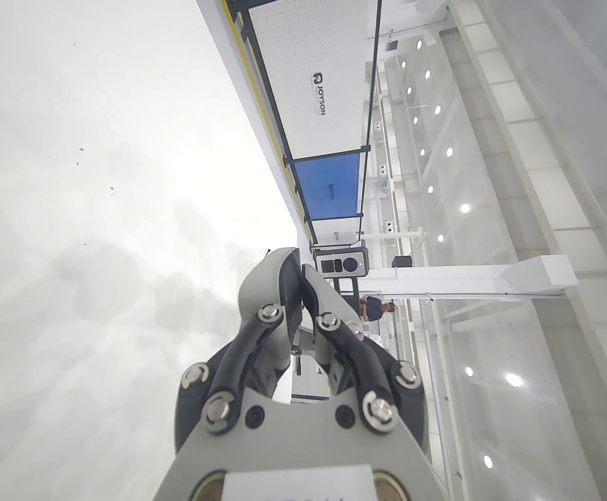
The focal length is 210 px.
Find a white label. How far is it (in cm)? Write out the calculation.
Pixel: (335, 482)
Edge pixels: (224, 482), (373, 482)
Apparent size = 373 - 224 = 149 px
Actual size: about 3.2 cm
Depth = focal length * actual size / apparent size = 210 * 3.2 / 149 = 4.5 cm
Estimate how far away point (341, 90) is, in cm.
190.8
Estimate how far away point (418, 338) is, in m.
4.34
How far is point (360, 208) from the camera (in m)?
2.96
